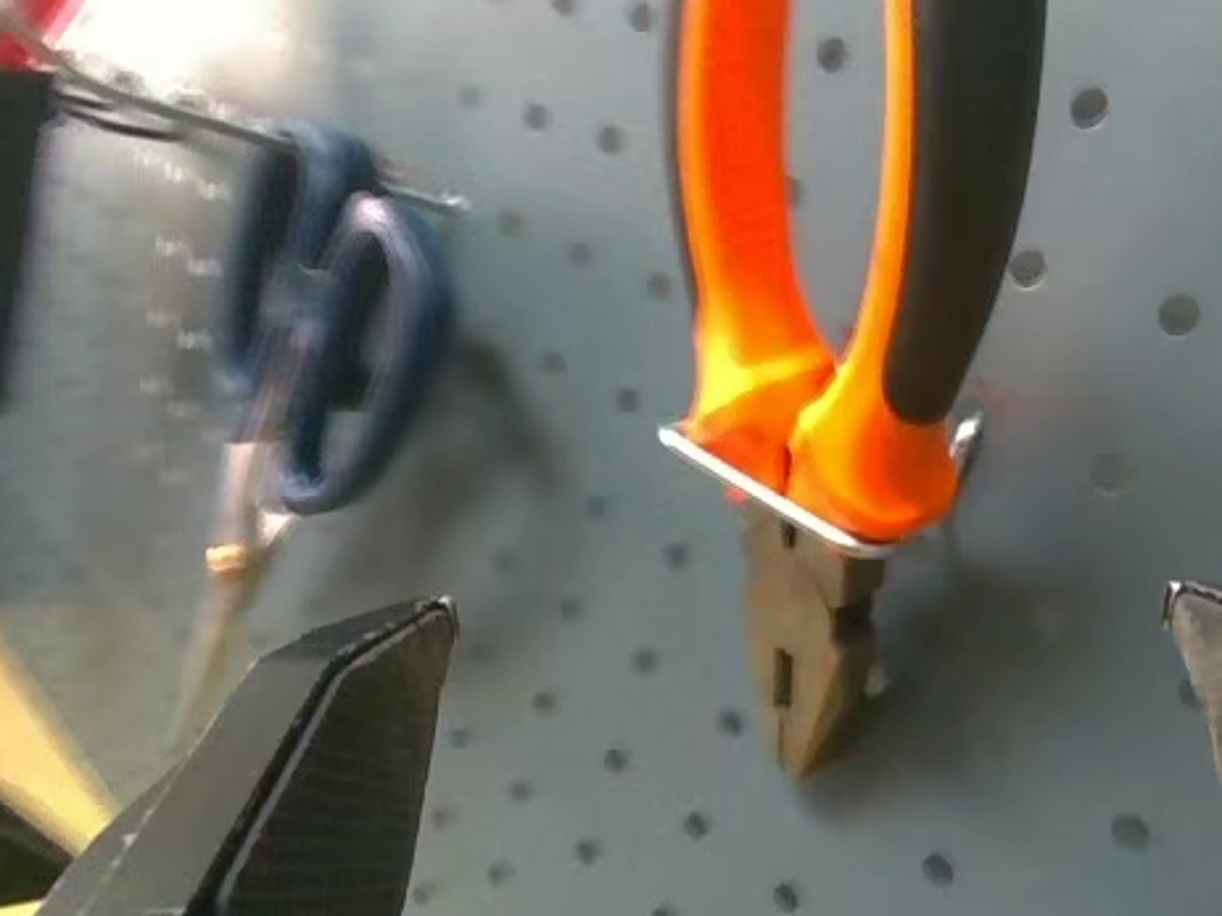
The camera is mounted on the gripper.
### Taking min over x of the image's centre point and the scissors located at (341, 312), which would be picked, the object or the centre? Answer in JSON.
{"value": "the object"}

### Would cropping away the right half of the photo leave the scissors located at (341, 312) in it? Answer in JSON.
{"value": "yes"}

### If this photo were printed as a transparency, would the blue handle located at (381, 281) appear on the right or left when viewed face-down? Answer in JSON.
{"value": "right"}

